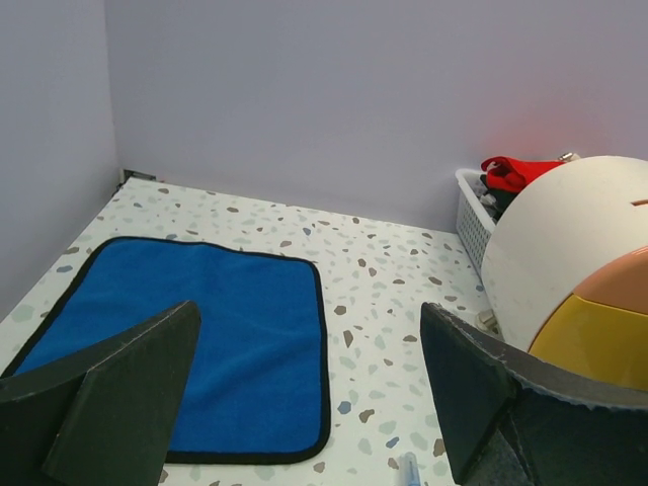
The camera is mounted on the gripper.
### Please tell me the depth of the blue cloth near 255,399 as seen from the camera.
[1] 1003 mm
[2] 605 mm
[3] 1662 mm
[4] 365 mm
4

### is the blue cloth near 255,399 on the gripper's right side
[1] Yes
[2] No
2

